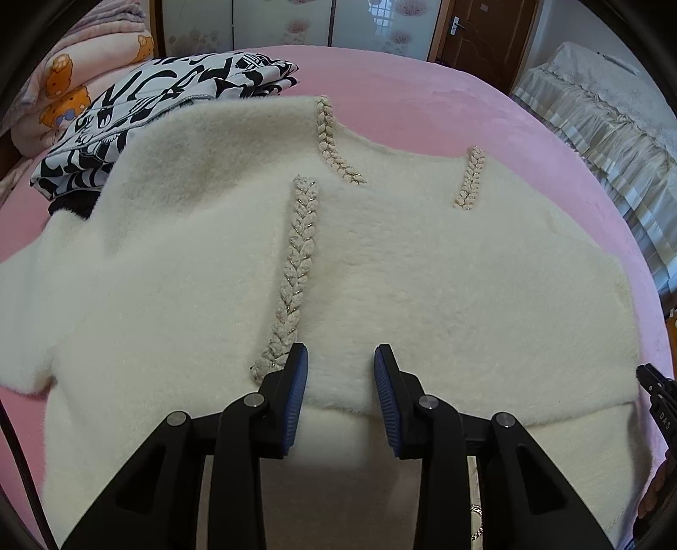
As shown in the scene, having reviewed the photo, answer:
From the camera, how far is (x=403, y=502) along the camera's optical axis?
8.6cm

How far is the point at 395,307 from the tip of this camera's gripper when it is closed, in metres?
0.041

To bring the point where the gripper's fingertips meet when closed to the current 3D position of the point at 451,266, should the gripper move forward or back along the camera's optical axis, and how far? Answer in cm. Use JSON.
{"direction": "forward", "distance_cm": 2.6}

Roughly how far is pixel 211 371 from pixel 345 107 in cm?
37.5

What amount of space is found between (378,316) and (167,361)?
4.38 inches

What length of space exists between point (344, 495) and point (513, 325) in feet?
0.450

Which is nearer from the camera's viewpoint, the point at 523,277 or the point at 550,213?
the point at 523,277

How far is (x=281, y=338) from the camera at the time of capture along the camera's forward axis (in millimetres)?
117

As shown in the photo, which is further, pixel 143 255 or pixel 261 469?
pixel 143 255

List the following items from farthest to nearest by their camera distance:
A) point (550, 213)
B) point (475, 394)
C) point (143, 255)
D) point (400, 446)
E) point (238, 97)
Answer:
point (550, 213) → point (238, 97) → point (143, 255) → point (475, 394) → point (400, 446)

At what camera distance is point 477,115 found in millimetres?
389

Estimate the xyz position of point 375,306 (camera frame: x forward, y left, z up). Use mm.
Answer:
(137, -20, -10)

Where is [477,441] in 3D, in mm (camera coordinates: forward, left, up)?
(62, -44, -48)

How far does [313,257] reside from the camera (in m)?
0.143

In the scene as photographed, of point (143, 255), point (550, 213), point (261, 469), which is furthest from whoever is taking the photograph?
point (550, 213)

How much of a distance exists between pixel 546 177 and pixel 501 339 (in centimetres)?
34.6

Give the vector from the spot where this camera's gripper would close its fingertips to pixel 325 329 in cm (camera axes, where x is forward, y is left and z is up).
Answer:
(-0.3, 0.6, 1.4)

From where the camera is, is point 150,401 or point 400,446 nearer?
point 400,446

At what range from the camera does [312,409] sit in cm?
10.7

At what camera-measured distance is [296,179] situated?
17.0cm

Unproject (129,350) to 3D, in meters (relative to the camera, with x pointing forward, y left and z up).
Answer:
(0.105, 0.111, -0.034)

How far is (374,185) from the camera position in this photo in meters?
0.193

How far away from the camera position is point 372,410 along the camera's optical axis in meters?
0.109

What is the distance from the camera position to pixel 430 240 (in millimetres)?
165

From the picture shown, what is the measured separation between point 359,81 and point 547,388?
587mm

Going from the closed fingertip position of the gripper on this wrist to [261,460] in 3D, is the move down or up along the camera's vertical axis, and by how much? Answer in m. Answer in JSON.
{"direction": "down", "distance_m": 0.040}

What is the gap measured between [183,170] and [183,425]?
17.2cm
